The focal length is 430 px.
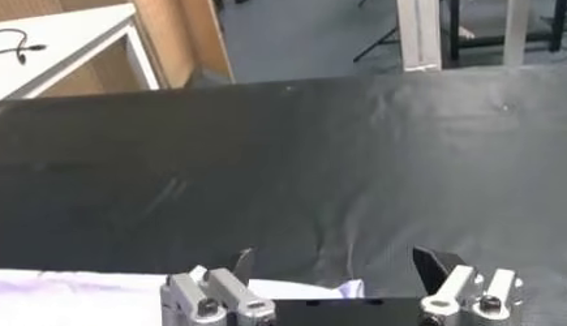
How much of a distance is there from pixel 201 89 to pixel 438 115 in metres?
0.369

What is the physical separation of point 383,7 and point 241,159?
3055 millimetres

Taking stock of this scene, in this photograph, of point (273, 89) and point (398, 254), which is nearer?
point (398, 254)

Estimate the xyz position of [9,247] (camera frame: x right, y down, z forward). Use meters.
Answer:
(-0.290, 0.089, 0.476)

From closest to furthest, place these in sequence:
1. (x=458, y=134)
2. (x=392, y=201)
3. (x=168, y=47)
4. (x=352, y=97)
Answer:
(x=392, y=201)
(x=458, y=134)
(x=352, y=97)
(x=168, y=47)

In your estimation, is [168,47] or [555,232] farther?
[168,47]

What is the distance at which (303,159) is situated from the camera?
1.570 feet

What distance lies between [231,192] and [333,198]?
0.369 feet

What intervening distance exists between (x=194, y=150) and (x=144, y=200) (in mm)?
92

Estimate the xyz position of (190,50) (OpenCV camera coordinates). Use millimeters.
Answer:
(-549, -675, 2600)

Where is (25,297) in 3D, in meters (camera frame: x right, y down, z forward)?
(-0.220, 0.115, 0.382)

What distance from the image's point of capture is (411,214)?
377 mm

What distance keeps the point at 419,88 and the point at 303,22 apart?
2.934 m

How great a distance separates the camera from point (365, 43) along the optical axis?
274.4cm

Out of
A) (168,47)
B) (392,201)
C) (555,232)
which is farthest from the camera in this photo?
(168,47)

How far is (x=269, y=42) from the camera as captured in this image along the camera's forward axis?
3.125 metres

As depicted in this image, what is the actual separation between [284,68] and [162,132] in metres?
2.185

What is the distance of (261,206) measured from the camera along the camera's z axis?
0.433 metres

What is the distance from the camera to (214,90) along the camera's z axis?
0.671 meters

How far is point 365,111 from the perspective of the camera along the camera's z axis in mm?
527

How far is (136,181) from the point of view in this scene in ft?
1.699

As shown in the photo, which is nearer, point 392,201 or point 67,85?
point 392,201

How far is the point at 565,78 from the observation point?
0.485m
